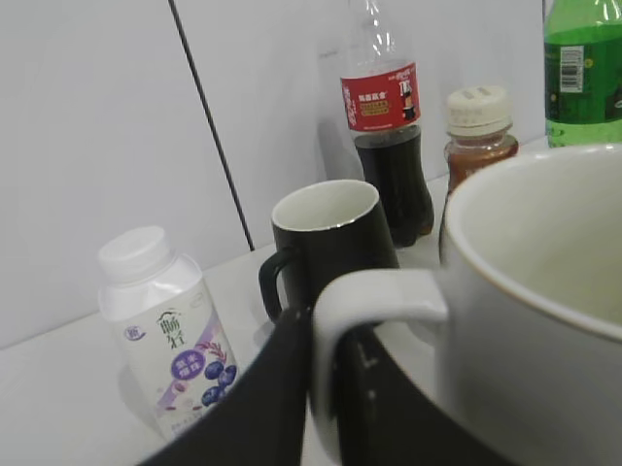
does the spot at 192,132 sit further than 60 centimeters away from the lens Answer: no
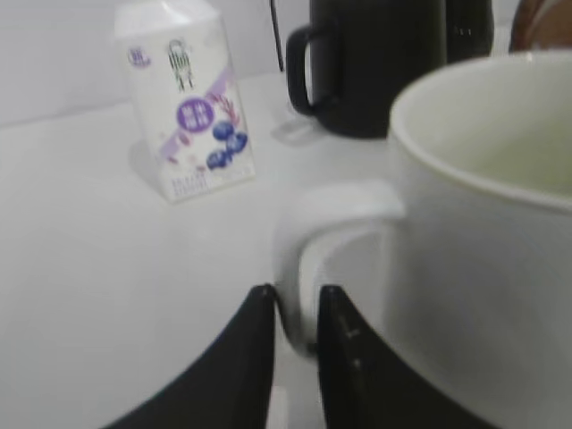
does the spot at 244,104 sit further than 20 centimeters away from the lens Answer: yes
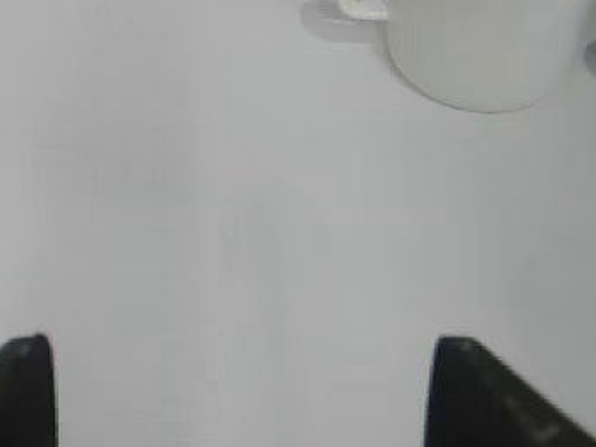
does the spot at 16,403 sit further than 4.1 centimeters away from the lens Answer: yes
